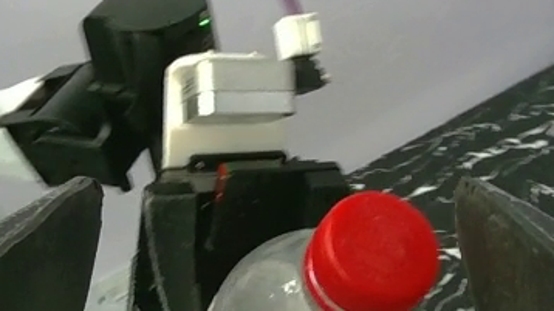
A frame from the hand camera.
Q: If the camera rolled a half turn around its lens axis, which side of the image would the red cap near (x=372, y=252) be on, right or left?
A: left
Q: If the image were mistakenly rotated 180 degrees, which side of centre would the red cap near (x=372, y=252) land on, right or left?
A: left
